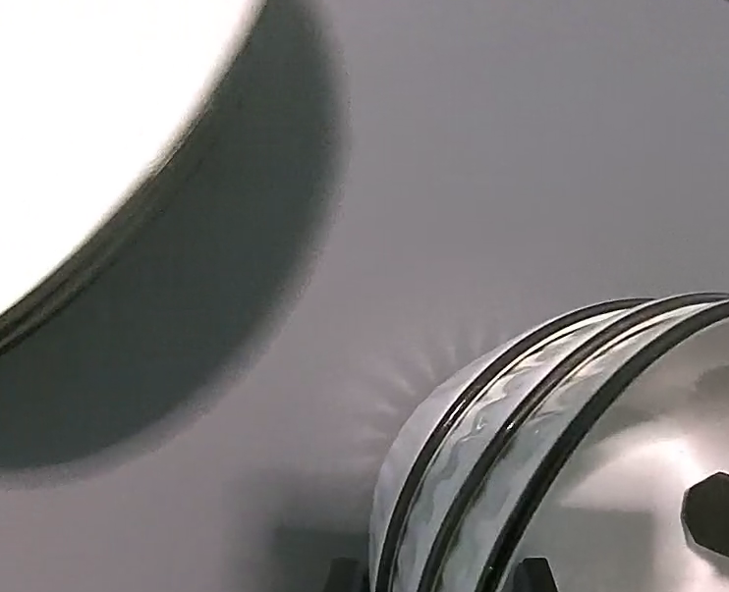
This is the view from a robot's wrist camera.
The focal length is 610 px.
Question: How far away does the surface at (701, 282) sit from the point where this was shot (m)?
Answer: 0.176 m

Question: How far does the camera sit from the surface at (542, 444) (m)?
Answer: 0.082 m

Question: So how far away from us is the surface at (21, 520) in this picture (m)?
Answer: 0.130 m

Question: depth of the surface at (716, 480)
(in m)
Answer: 0.123 m

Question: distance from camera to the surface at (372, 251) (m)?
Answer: 0.154 m

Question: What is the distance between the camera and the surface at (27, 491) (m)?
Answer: 0.131 m

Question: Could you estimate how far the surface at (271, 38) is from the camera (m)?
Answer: 0.153 m

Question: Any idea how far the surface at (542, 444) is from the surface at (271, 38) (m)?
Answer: 0.128 m

